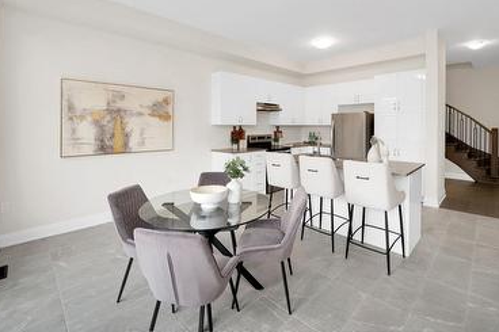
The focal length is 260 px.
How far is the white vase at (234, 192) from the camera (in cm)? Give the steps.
Opposite edges: (234, 179), (234, 203)
True span ≈ 21.4 cm
Span in pixels = 203 − 179 = 24 px
Distance = focal length × true span ÷ span in pixels = 260 × 21.4 ÷ 24 = 231.8 cm
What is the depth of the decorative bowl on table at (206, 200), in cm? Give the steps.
Opposite edges: (189, 193), (228, 193)
True span ≈ 30.2 cm
Span in pixels = 228 − 189 = 39 px
Distance = focal length × true span ÷ span in pixels = 260 × 30.2 ÷ 39 = 201.3 cm
